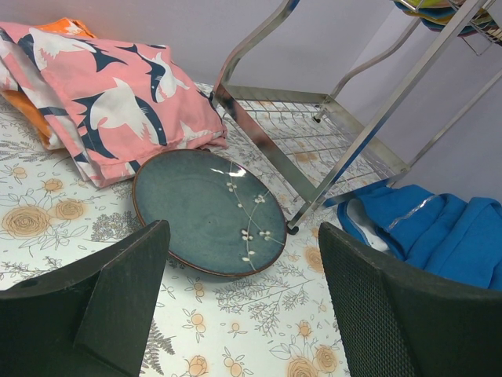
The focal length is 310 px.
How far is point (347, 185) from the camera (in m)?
0.661
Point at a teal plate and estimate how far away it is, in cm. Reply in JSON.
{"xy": [225, 217], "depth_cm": 42.0}
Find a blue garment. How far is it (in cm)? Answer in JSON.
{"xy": [447, 236], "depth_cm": 51.0}
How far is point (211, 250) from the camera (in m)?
0.367
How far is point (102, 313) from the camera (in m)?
0.082
